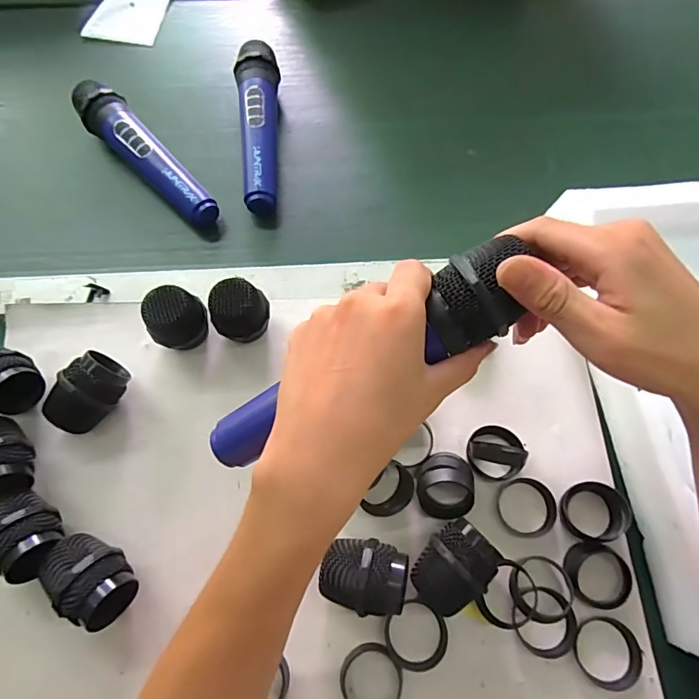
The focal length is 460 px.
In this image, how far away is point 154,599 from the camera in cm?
34.6

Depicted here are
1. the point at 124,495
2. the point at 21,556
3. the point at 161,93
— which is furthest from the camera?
the point at 161,93

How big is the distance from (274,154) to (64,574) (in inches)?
16.22

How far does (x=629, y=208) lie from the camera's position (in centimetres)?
39.5

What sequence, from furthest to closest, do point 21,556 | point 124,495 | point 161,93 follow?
point 161,93, point 124,495, point 21,556

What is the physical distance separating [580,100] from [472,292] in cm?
43.4

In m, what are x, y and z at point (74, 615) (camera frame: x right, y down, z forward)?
(-0.182, 0.177, 0.309)

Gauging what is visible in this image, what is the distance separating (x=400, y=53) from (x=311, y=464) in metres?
0.581

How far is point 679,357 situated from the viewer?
207mm

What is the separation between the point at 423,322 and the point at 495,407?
0.206 metres

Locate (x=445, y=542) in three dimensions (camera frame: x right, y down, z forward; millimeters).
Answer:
(67, 135, 322)

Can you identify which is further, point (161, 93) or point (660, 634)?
point (161, 93)

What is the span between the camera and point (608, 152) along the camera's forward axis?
1.625ft

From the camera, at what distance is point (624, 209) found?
0.395 meters

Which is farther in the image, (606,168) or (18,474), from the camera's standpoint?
(606,168)

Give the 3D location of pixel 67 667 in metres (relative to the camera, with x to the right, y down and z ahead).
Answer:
(-0.203, 0.229, 0.335)

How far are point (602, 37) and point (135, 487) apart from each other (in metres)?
0.692

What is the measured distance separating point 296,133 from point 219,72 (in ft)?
0.466

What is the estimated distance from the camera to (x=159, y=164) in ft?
1.490

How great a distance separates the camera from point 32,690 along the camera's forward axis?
0.331 metres

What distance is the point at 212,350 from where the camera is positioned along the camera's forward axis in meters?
0.410

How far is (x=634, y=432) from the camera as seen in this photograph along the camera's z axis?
0.347 metres
